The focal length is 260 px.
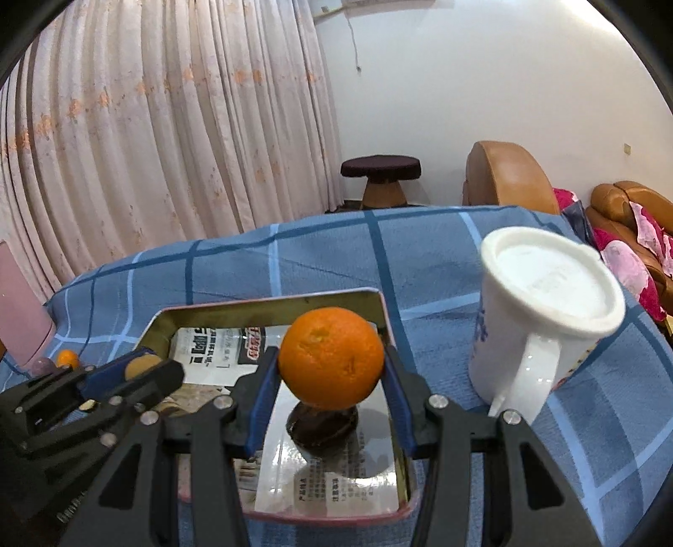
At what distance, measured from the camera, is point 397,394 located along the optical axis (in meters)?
0.085

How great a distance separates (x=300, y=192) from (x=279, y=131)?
0.523 m

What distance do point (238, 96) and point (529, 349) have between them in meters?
1.697

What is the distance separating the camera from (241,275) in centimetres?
25.4

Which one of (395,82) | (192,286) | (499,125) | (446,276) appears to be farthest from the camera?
(395,82)

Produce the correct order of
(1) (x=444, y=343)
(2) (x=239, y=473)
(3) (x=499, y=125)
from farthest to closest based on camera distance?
(3) (x=499, y=125) > (1) (x=444, y=343) > (2) (x=239, y=473)

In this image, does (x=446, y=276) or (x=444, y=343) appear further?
(x=446, y=276)

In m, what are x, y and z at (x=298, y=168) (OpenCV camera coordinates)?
(-0.226, -0.920, 1.831)

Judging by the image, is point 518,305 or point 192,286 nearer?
point 518,305

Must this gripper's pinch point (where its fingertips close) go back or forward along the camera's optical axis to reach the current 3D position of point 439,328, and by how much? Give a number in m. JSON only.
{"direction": "forward", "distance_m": 0.072}

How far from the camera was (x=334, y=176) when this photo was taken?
223.0cm

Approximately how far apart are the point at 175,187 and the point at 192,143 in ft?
0.804

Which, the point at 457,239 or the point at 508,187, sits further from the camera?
the point at 508,187

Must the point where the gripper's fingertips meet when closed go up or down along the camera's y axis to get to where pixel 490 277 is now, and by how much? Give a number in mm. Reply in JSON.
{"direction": "up", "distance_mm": 41}

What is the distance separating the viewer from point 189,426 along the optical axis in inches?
2.60

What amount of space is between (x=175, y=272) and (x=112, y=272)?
0.135 m

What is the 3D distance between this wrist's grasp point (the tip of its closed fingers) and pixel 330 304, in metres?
0.071

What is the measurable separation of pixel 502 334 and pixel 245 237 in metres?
0.263

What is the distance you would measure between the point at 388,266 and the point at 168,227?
47.35 inches

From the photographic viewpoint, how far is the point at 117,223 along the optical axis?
818 mm

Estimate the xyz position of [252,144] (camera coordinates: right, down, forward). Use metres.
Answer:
(-0.469, -0.887, 1.370)

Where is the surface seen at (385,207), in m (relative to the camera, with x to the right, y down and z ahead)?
(0.436, -0.620, 1.881)

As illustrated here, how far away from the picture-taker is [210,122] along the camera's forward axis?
3.468 feet

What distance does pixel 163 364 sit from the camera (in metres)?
0.112

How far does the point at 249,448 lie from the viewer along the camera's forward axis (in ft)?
0.206

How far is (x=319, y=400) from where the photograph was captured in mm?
96

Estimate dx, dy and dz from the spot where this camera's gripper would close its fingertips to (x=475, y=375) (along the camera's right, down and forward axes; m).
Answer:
(0.098, 0.022, 0.017)
